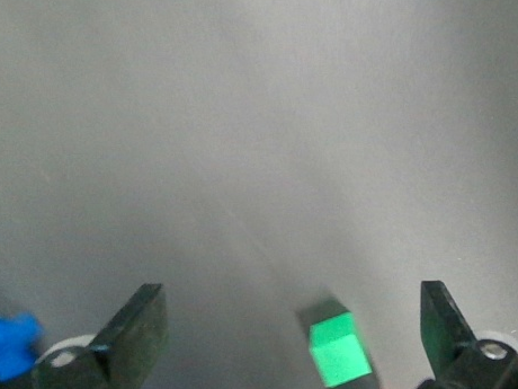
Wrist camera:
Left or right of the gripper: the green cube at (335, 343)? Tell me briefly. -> Relative to my fingers, the green cube at (335, 343) is on my right.
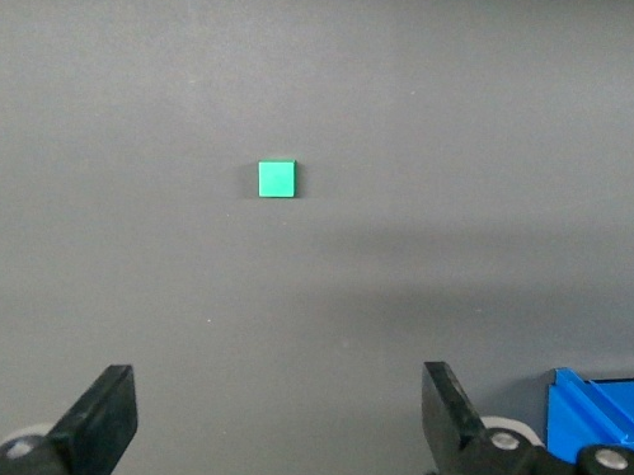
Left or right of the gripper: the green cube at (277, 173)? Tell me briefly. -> Relative to my fingers, the green cube at (277, 173) is on my left.
